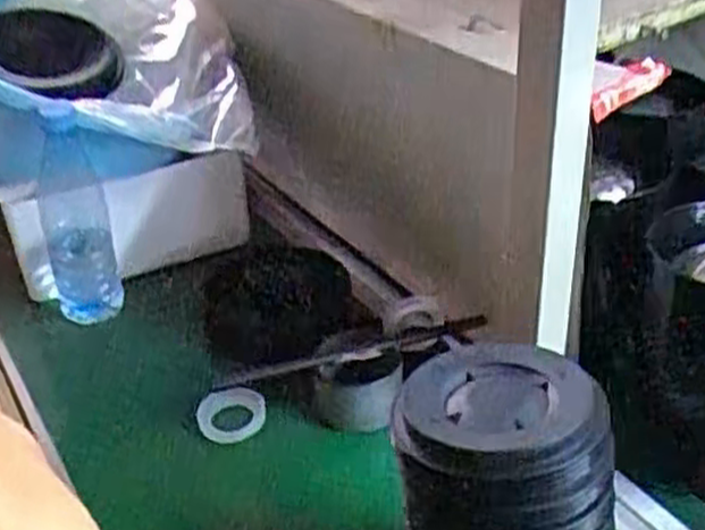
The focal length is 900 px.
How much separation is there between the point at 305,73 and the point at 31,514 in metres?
0.574

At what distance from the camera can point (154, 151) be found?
2.893 feet

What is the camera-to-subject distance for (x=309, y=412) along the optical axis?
0.767m

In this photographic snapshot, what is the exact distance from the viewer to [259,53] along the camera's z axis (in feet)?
3.081

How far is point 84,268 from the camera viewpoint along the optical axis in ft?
2.978

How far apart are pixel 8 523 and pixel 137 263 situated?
28.13 inches

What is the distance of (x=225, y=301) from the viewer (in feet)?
3.357

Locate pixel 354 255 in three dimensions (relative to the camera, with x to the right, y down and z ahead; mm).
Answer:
(2, -9, 936)

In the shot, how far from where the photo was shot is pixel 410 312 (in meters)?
0.860

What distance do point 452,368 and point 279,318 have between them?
1.514 feet

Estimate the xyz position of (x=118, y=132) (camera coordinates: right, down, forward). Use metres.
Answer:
(-0.224, -0.127, 0.865)

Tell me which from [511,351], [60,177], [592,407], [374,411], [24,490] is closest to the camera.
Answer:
[24,490]

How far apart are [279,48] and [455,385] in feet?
1.460

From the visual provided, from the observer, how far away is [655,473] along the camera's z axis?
721mm

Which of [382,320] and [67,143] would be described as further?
[382,320]

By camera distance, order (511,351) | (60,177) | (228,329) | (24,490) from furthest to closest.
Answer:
1. (228,329)
2. (60,177)
3. (511,351)
4. (24,490)

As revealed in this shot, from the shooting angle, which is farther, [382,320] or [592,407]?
[382,320]

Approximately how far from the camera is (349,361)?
2.441ft

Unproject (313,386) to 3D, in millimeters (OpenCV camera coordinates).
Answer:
(-32, 101, 749)

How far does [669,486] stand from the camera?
71.2 cm

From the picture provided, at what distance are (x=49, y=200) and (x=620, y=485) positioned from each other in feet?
1.874

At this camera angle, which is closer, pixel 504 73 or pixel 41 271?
pixel 504 73

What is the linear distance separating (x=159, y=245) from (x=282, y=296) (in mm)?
151
